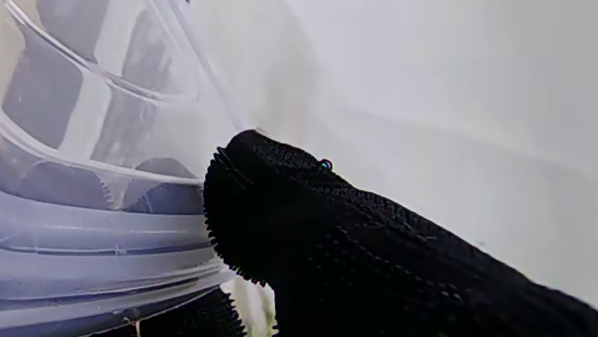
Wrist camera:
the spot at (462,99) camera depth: 449 mm.
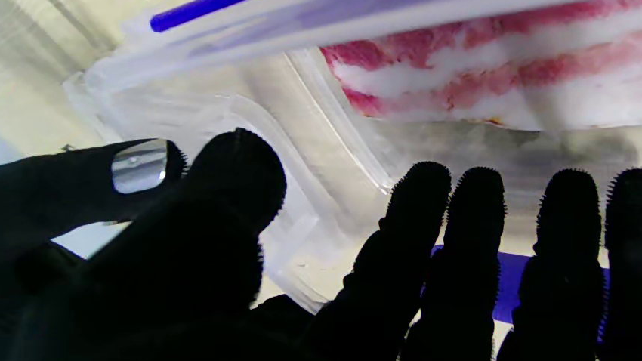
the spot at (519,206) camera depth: 162 mm.
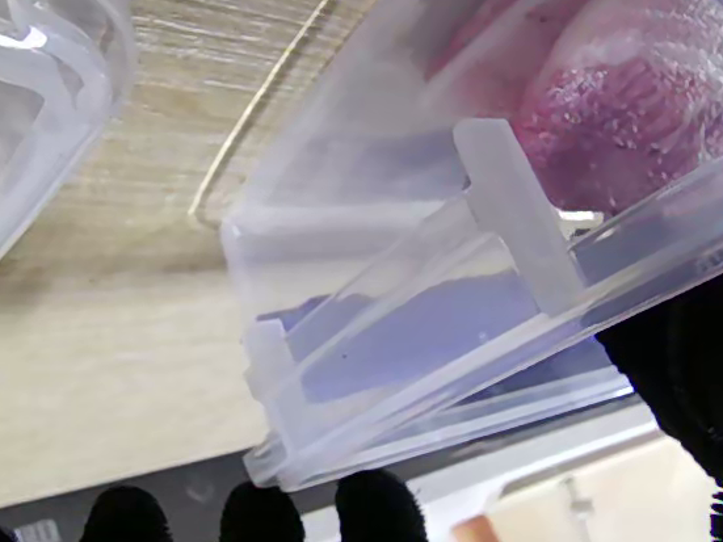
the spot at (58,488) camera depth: 430 mm.
